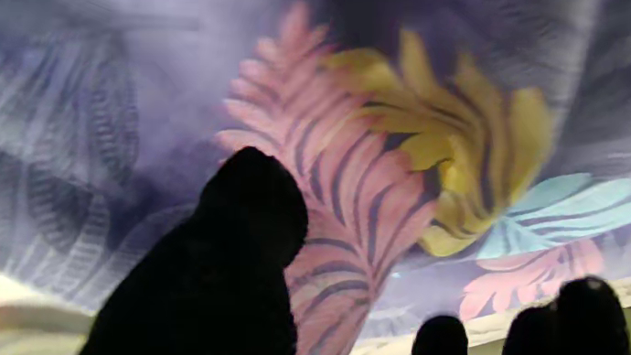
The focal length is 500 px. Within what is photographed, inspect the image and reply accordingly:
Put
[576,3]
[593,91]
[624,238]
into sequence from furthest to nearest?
1. [624,238]
2. [593,91]
3. [576,3]

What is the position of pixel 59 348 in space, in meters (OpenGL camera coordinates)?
(-0.113, -0.077, -0.239)

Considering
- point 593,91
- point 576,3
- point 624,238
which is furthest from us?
point 624,238

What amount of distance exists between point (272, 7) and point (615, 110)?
0.108 meters

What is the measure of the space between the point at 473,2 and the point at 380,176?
5.9 centimetres

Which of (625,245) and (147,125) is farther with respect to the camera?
(625,245)

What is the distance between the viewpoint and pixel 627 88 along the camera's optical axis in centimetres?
13.8

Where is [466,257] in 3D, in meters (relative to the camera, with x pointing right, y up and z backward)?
(0.061, -0.032, -0.193)

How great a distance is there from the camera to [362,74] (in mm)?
126

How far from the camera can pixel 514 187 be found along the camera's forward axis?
0.434ft

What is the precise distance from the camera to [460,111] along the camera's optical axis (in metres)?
0.121

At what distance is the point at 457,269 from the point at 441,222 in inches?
2.91

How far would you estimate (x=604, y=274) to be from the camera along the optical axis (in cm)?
24.3

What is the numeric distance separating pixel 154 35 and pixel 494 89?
0.076m

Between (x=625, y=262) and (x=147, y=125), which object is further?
(x=625, y=262)

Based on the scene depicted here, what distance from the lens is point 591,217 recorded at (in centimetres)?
18.3

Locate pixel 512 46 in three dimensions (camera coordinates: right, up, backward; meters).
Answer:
(0.041, 0.027, -0.100)

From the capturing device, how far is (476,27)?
0.101m

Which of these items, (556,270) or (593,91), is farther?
(556,270)

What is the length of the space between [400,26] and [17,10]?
76mm

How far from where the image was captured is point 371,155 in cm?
14.1

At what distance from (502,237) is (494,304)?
3.60 inches

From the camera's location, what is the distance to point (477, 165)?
5.20 inches
